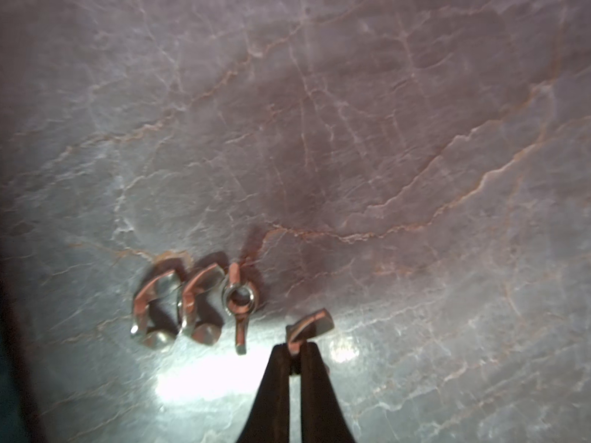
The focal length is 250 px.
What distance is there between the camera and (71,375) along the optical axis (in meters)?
0.11

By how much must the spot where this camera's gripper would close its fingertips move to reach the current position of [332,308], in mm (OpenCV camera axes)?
(17, -12, 19)

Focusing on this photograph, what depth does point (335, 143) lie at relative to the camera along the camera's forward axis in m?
0.10

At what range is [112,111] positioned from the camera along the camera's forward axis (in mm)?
97

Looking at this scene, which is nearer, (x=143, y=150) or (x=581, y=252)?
(x=143, y=150)

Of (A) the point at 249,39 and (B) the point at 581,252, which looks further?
(B) the point at 581,252

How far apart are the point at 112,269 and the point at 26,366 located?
0.06 m

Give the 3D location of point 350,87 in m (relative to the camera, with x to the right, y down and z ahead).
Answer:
(0.023, -0.052, 0.103)

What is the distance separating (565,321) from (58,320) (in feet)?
0.78

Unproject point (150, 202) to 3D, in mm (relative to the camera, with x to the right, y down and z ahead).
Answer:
(-60, -8, 102)

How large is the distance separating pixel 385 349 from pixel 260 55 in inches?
5.24

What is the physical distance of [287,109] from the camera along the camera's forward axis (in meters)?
0.10

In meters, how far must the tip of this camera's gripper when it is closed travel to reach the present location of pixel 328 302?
0.03

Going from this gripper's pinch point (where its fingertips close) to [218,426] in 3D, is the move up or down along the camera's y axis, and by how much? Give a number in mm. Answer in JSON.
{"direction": "down", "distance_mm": 40}

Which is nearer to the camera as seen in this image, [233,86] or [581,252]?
[233,86]

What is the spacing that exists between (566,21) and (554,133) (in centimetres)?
4.4

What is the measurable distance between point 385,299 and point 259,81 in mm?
104

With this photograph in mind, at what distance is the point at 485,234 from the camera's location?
0.382 ft

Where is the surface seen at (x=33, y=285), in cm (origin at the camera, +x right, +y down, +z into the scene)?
(-10.9, 2.5, 10.2)

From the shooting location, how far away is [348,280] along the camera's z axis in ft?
0.37

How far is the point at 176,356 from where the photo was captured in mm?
112

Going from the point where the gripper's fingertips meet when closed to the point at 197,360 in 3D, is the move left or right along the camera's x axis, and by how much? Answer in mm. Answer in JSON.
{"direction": "left", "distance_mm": 44}

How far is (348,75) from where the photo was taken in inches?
4.03

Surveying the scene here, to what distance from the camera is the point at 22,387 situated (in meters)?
0.11

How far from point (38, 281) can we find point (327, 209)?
0.12m
